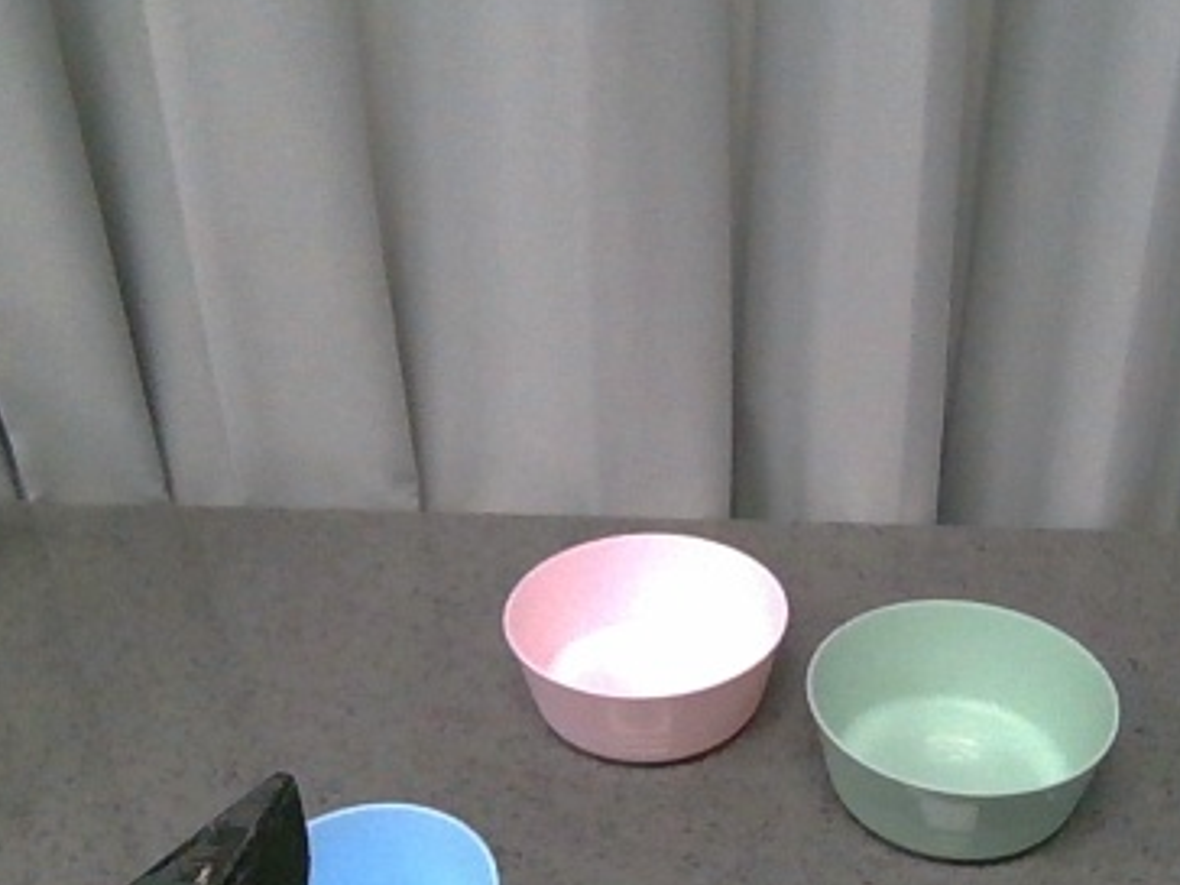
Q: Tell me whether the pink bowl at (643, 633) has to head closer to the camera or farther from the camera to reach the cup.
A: closer
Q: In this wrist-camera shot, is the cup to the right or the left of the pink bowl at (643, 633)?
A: left
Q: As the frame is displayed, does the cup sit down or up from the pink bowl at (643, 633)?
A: down
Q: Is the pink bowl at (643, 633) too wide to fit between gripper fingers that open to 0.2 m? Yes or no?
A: No
